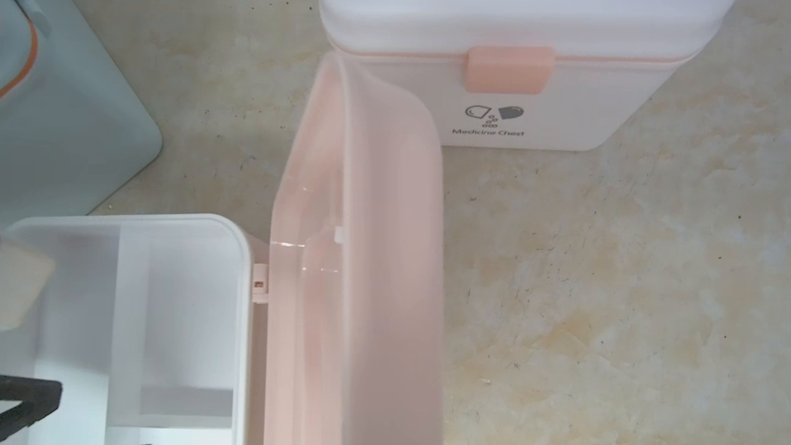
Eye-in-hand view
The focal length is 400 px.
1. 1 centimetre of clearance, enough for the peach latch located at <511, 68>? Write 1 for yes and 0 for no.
0
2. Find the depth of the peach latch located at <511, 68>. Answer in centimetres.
21.2 centimetres.
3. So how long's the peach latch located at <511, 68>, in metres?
0.046 metres.
